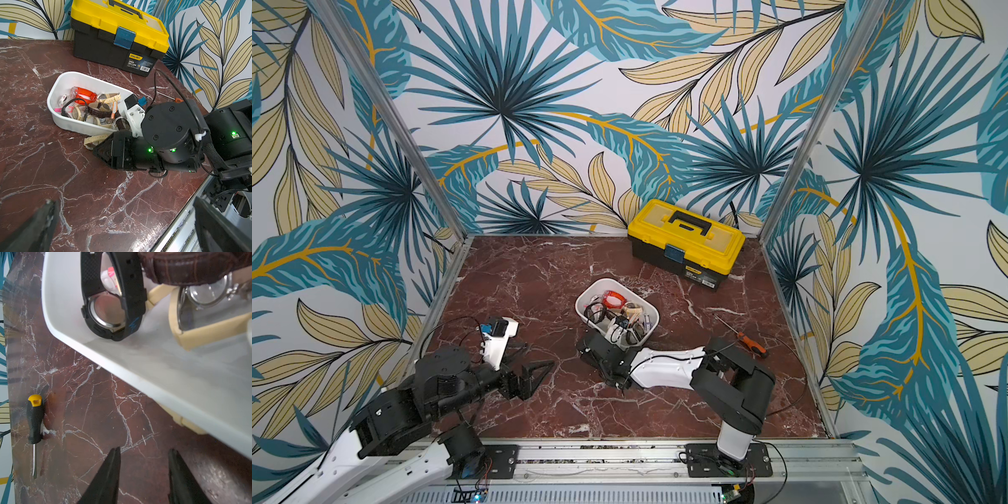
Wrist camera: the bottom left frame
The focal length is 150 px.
**Question:** How do I reposition the tool tip sideways and up or down so it's aimed at the black watch located at <134, 290>, in mm? A rough figure will do.
**Answer:** It needs 7 mm left and 90 mm up.

**Question:** Report the distance the black watch located at <134, 290> lies ahead of the fingertips along the gripper's heading. Report lengths in mm. A rough figure will do.
**Answer:** 54 mm or so.

